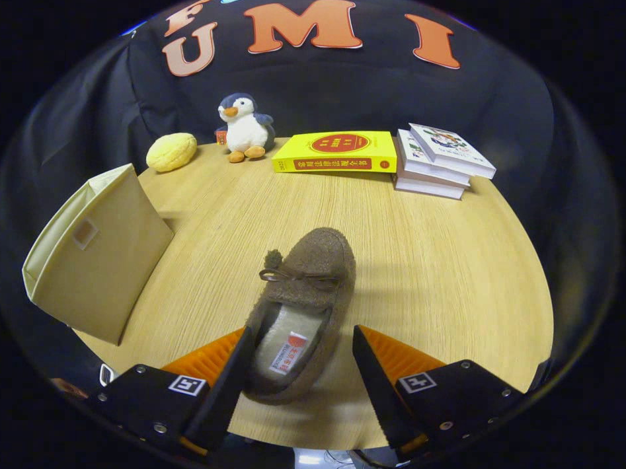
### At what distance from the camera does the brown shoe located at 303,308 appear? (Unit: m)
0.170 metres from the camera.

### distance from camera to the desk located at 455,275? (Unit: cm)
25.1 centimetres from the camera.

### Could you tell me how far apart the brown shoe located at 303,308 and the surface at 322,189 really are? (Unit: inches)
~11.5 inches

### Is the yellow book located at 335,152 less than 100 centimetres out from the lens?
yes

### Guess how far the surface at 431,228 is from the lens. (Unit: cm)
Depth: 32.0 centimetres.

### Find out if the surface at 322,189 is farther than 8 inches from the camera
yes

